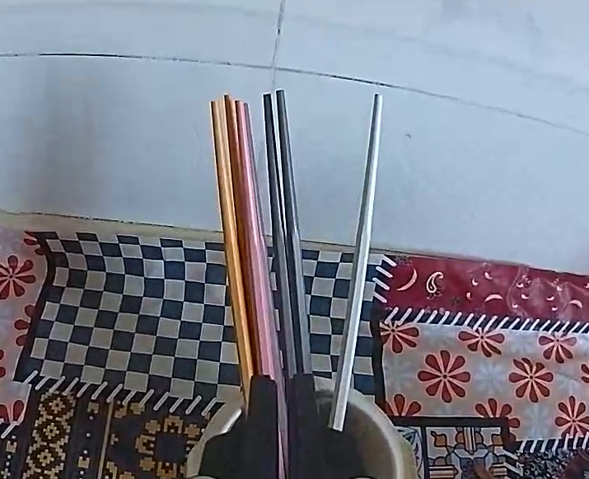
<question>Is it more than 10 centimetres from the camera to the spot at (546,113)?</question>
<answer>yes</answer>
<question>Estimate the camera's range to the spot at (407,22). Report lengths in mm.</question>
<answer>225 millimetres</answer>
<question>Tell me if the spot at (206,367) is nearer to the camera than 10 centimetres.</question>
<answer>no</answer>
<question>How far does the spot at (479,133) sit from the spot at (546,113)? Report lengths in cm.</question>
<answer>4.2 centimetres</answer>
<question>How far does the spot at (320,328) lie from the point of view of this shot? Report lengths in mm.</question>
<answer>344 millimetres</answer>
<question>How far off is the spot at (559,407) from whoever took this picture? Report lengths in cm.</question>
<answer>33.2 centimetres</answer>
